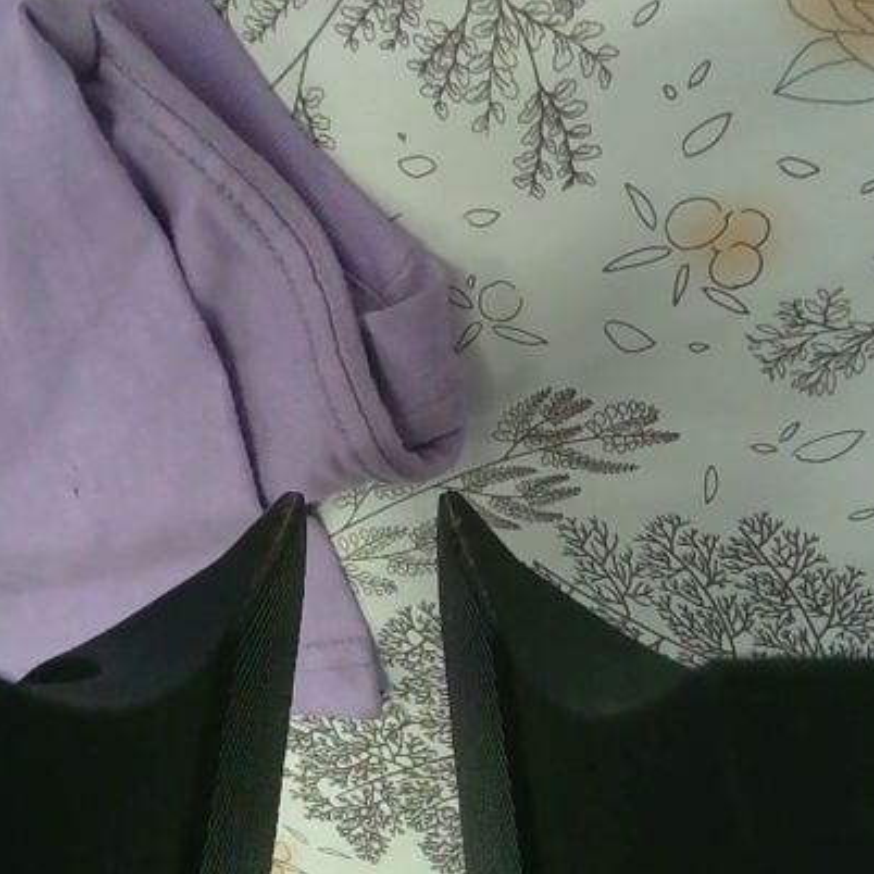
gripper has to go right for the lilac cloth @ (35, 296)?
no
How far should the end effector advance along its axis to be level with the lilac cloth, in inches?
About 1.9 inches.
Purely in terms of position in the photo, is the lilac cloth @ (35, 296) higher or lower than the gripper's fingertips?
Higher.
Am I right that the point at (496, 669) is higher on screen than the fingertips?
No.
